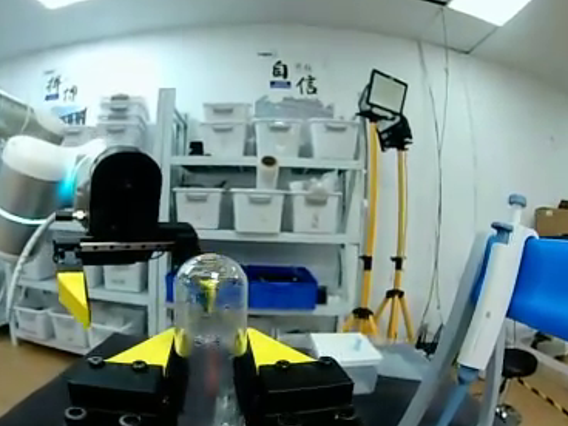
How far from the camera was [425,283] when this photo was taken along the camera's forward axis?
2.38 m

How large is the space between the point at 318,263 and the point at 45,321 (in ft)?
6.51

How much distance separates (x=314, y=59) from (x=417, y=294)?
2.00 meters

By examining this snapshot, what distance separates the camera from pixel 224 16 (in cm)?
224.2

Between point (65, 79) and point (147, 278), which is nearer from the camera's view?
point (147, 278)

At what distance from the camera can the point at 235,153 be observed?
1.89 meters

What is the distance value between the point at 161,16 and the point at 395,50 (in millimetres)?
1978

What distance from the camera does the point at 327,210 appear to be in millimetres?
1830

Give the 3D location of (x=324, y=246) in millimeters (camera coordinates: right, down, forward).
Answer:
(303, 239, 2370)

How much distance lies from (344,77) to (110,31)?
203.6cm

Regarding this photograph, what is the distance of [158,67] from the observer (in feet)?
7.52

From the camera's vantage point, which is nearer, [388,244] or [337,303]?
[337,303]

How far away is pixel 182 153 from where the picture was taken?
2.14m

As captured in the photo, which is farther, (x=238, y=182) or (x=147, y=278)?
(x=238, y=182)

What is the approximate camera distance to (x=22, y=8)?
5.098ft

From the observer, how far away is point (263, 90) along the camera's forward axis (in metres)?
2.35

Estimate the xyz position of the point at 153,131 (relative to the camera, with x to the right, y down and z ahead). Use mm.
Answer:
(-919, -591, 2155)
